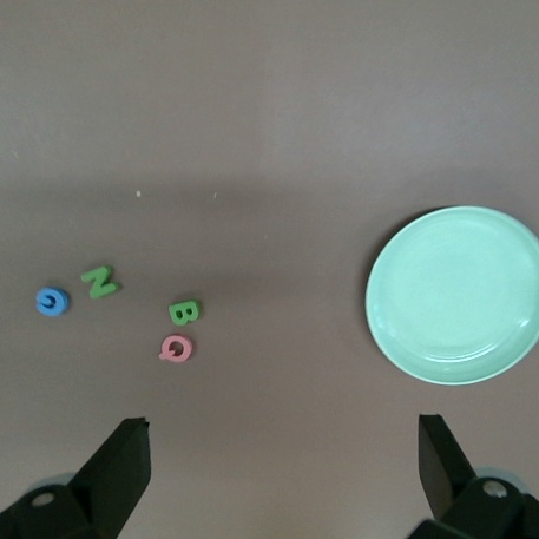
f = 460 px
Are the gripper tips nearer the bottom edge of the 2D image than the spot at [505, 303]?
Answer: Yes
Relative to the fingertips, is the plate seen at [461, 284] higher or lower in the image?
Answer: Higher
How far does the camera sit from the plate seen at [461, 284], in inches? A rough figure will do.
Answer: 20 in
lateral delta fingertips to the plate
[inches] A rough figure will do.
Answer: Right 7 in
